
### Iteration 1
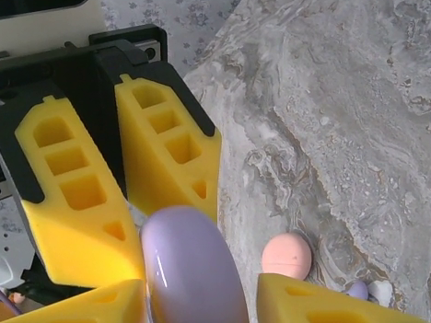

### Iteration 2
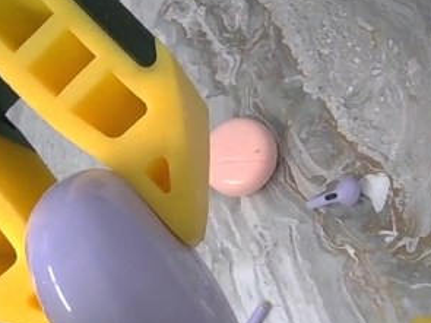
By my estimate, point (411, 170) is 312mm from the camera.
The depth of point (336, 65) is 353mm.
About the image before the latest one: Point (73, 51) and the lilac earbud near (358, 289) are 260mm apart.
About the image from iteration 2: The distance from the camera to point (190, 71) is 409mm.
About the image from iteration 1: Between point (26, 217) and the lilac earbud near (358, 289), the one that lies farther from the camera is the lilac earbud near (358, 289).
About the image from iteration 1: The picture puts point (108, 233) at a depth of 97mm.
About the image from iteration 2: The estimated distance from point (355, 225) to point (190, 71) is 166mm.
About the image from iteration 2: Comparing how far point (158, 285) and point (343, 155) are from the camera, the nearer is point (158, 285).
